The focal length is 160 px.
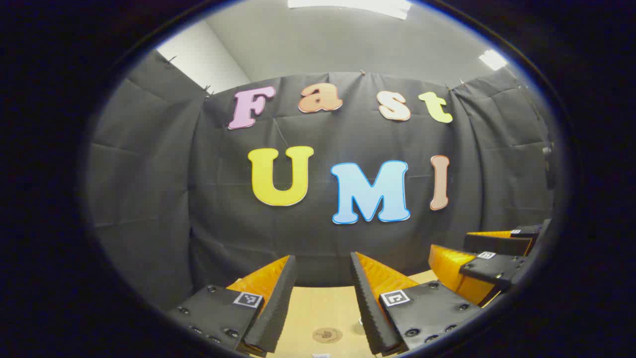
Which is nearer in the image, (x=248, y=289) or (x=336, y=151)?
(x=248, y=289)

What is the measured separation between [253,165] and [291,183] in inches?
9.12

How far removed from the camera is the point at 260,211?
29.86 inches

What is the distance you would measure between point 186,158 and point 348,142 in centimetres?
103.7

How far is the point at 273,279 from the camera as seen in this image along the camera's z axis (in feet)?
0.312

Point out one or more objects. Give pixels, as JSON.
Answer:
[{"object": "cup", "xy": [359, 328]}, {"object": "coaster", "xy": [327, 335]}, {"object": "grey ceiling", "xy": [348, 40]}]

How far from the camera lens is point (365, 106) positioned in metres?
0.795

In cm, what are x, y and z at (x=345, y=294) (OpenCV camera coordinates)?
(12.9, 61.1, 55.7)

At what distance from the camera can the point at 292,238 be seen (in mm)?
736

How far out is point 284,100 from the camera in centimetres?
84.7

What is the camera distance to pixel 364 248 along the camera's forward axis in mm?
698

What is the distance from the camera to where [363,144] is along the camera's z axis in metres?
0.775

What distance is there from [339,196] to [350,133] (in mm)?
373

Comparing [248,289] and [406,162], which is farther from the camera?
[406,162]

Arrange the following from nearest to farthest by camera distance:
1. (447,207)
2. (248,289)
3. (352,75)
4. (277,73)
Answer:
(248,289) → (447,207) → (352,75) → (277,73)

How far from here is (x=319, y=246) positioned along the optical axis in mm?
720

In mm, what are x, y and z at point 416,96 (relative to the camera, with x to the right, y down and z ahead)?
(681, -663, 792)

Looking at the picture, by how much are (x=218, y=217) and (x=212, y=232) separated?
5.25 inches
